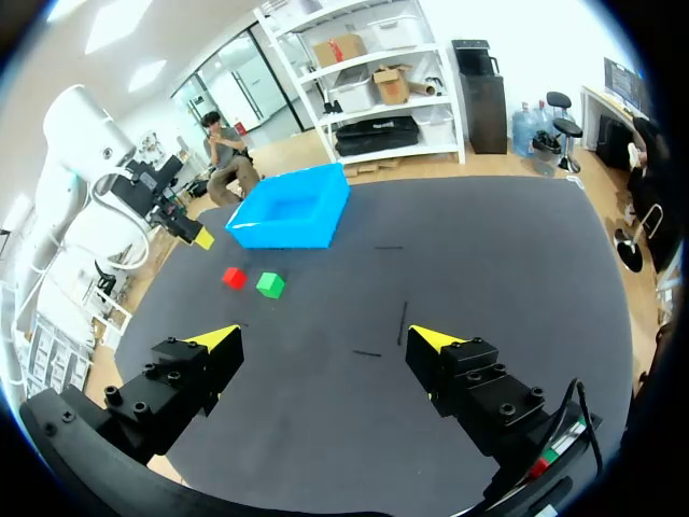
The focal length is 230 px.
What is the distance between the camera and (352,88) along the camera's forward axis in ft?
4.259

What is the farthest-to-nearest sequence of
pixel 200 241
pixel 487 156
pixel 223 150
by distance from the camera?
pixel 223 150 > pixel 487 156 > pixel 200 241

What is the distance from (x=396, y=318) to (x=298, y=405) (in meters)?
0.165

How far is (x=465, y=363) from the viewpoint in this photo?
6.3 centimetres

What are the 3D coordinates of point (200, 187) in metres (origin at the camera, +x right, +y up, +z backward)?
(-2.433, 1.167, -3.620)

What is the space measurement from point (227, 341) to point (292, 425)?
0.210m

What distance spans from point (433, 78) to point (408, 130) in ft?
1.735

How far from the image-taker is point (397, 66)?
3.913 feet

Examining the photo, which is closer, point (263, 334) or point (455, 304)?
point (455, 304)

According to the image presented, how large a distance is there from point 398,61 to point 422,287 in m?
1.941

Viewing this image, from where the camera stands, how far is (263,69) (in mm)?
2689

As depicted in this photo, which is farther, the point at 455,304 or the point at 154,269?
the point at 154,269

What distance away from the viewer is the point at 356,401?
21.5 centimetres

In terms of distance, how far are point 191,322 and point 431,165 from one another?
1844 millimetres

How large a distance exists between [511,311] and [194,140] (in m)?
5.270

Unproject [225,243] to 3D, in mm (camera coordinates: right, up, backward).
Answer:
(-276, 18, -547)

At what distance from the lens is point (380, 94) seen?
4.240 ft

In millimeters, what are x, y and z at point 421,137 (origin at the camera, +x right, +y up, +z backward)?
(726, 923, -1589)

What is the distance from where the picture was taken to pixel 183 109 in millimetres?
3208

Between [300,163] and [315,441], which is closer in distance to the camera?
[315,441]

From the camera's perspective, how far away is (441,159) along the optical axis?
1618mm

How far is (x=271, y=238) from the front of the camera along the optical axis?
1.379ft

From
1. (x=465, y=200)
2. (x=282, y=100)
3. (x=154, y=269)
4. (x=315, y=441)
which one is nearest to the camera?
(x=315, y=441)
